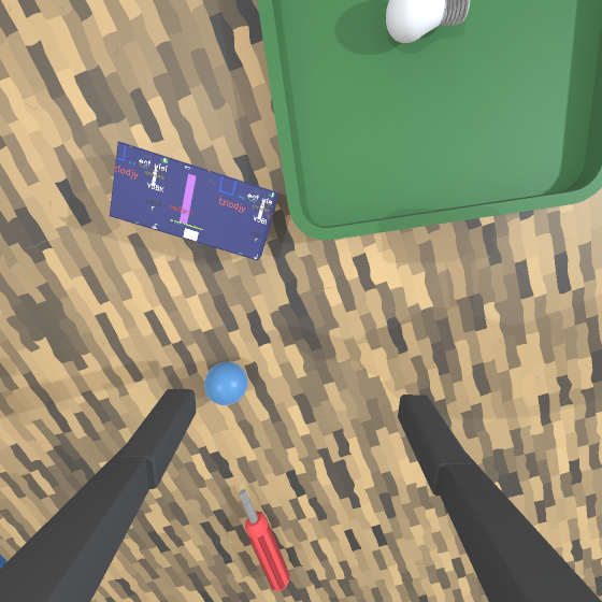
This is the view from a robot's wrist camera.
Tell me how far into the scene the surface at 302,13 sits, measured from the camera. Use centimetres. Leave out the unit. 16.0
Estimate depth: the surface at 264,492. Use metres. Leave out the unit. 0.260
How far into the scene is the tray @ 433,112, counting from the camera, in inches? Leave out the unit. 6.8
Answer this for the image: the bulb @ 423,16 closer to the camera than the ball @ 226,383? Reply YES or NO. YES
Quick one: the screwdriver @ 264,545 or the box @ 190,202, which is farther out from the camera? screwdriver
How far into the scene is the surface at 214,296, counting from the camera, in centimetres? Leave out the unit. 20.8
